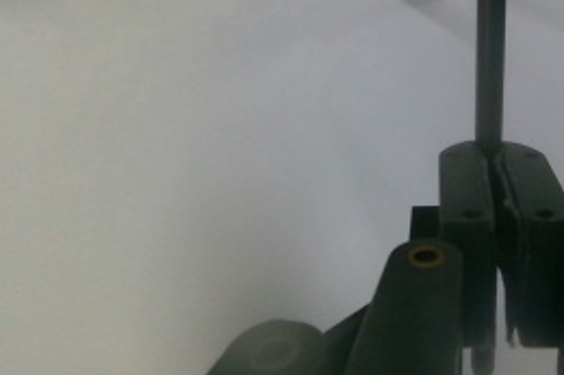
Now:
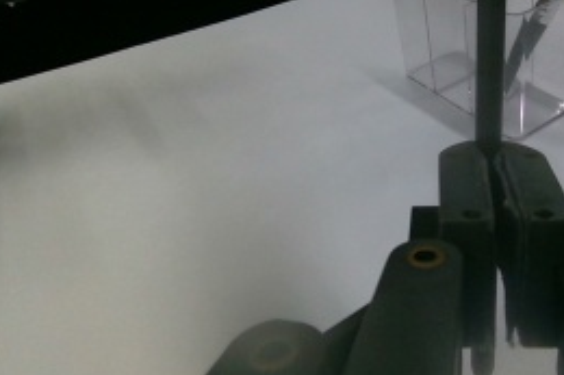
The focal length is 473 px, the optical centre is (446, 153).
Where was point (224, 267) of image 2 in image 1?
[101, 140]
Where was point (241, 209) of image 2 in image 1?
[123, 73]
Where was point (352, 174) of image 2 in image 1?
[254, 33]
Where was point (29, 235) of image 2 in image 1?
out of view
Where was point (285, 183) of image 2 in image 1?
[175, 43]
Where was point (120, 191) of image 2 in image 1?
out of view
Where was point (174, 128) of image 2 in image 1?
out of view
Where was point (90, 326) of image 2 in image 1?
out of view
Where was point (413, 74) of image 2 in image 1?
out of view
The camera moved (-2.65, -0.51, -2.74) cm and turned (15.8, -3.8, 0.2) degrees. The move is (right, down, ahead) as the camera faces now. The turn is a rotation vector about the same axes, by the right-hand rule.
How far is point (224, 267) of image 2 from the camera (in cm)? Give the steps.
Match in image 1: (101, 140)
Lens distortion: small
Without the rotation = (101, 140) rotated by (-15.8, 3.8, -0.2) degrees = (138, 272)
Shift in x = 138 - 224 = -86 px
Pixels from centre = 138 - 446 = -308 px
Depth = (focal length * move right - pixels from centre * move ahead) / shift = (473 * (-2.65) - (-308) * (-2.74)) / (-86) = (-1253.45 - 843.92) / (-86) = -2097.37 / (-86) = 24.4 cm
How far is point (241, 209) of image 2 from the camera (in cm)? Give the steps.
Match in image 1: (123, 73)
Lens distortion: small
Without the rotation = (123, 73) rotated by (-15.8, 3.8, -0.2) degrees = (169, 206)
Shift in x = 169 - 241 = -72 px
Pixels from centre = 169 - 446 = -277 px
Depth = (focal length * move right - pixels from centre * move ahead) / shift = (473 * (-2.65) - (-277) * (-2.74)) / (-72) = (-1253.45 - 758.98) / (-72) = -2012.43 / (-72) = 28.0 cm
